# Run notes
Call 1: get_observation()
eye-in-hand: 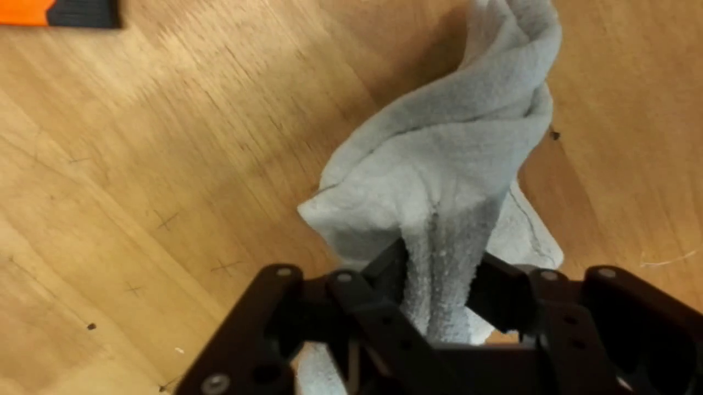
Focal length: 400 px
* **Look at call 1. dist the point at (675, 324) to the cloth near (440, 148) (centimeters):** 8.0
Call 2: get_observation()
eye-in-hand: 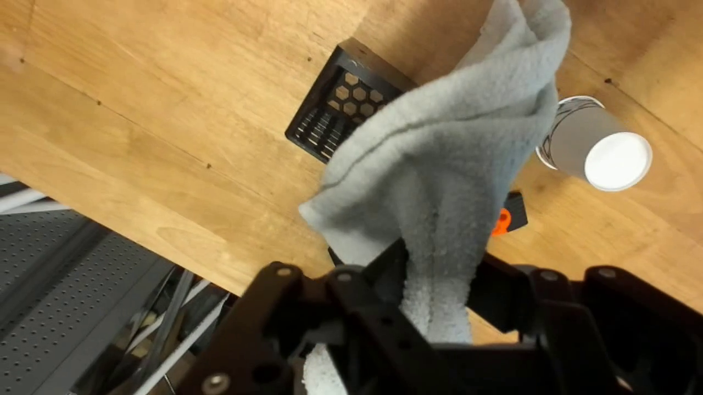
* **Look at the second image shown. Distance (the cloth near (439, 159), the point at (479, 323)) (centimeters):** 44.7
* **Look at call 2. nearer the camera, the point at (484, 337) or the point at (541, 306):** point at (541, 306)
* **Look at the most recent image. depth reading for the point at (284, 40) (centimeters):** 40.5
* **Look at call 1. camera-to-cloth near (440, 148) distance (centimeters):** 13.8
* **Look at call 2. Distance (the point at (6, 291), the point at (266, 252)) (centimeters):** 80.1
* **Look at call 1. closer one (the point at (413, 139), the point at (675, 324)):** point at (675, 324)
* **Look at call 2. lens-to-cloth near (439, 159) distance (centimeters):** 14.0
